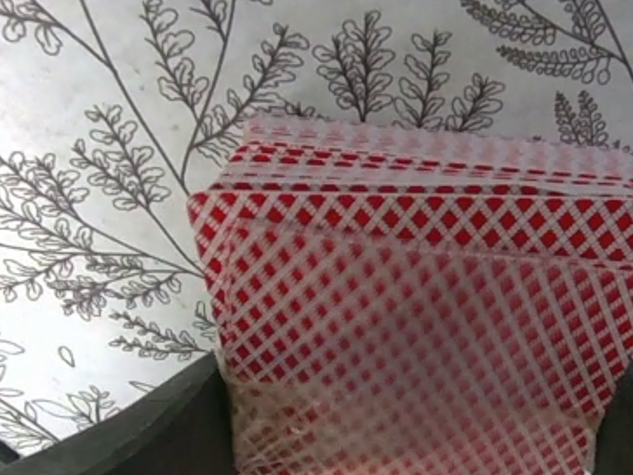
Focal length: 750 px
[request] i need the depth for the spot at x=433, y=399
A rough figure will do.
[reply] From the viewpoint of this photo, the spot at x=433, y=399 is 12 cm away.
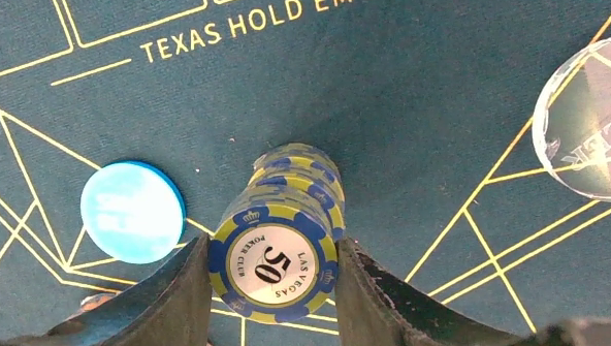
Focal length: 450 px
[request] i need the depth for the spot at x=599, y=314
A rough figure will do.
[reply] From the viewpoint of this photo, the spot at x=599, y=314 is 21 cm away.
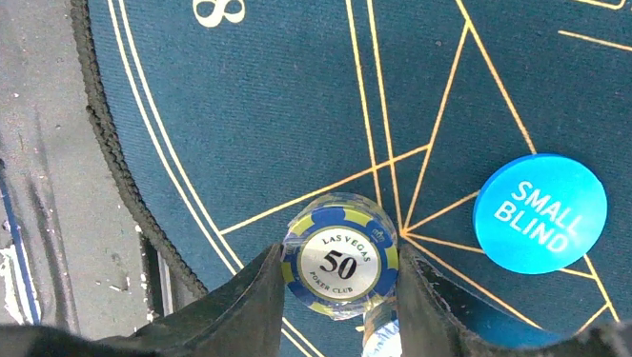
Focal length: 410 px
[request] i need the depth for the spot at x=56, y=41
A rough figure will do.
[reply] From the viewpoint of this photo, the spot at x=56, y=41 is 17 cm away.
